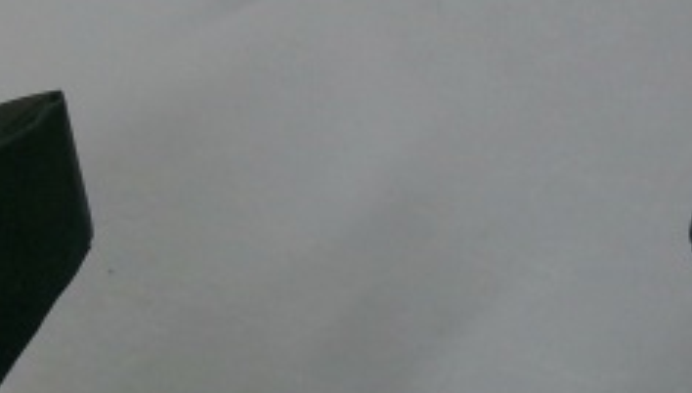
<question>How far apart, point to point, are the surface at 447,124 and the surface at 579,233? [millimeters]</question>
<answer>Roughly 54 mm</answer>
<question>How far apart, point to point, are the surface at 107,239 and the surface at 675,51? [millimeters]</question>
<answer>Roughly 211 mm</answer>
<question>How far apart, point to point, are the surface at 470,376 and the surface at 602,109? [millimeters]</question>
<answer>Roughly 108 mm</answer>
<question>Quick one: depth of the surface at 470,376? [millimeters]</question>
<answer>Roughly 170 mm</answer>
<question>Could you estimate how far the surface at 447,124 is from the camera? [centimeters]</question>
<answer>Roughly 21.1 cm</answer>
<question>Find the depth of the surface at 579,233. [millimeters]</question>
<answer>Roughly 194 mm</answer>
